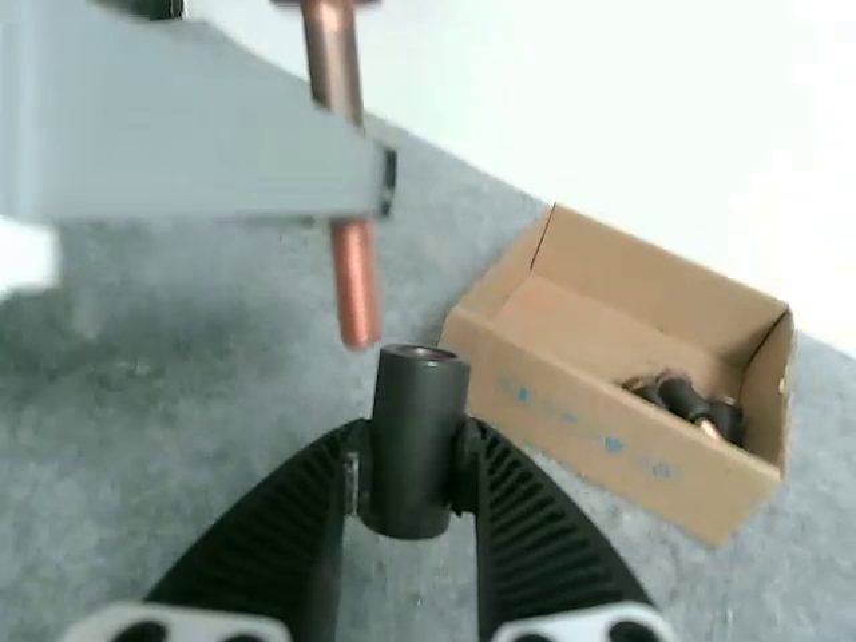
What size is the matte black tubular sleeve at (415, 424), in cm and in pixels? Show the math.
True size ≈ 3.6 cm
Edge pixels: (399, 538), (427, 348)
Size in the image = sqrt((427 - 399)^2 + (538 - 348)^2) = 192 px
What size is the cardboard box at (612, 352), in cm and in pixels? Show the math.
True size ≈ 15.2 cm
Edge pixels: (477, 282), (787, 444)
Size in the image = sqrt((787 - 477)^2 + (444 - 282)^2) = 350 px
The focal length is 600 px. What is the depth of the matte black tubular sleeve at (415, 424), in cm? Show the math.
Depth = focal length * true size / size in the image = 600 * 3.6 / 192 = 11.2 cm
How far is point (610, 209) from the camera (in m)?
0.472
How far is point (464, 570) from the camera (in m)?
0.230
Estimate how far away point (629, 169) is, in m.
0.451
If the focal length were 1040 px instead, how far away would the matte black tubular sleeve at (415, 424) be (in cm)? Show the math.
Depth = focal length * true size / size in the image = 1040 * 3.6 / 192 = 19.5 cm
